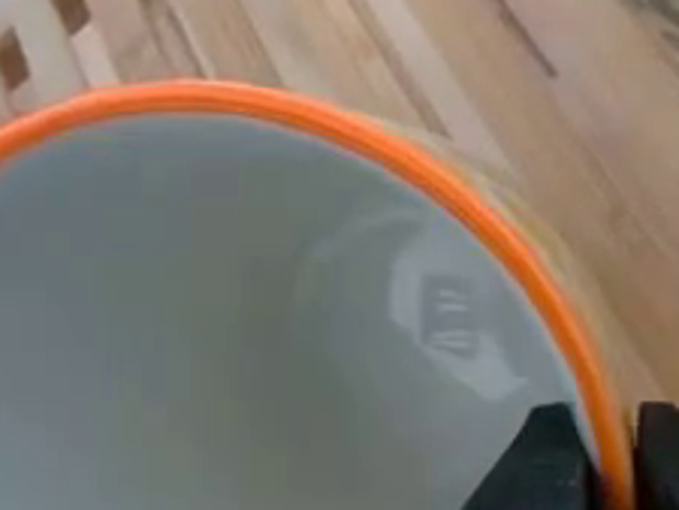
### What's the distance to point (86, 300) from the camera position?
Around 0.13m

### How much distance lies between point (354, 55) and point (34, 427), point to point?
Around 0.14m

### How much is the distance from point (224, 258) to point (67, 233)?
Around 0.02m

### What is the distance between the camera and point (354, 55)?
Around 0.25m

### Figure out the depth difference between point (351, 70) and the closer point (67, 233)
Around 0.12m

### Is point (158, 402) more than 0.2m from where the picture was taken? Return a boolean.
False

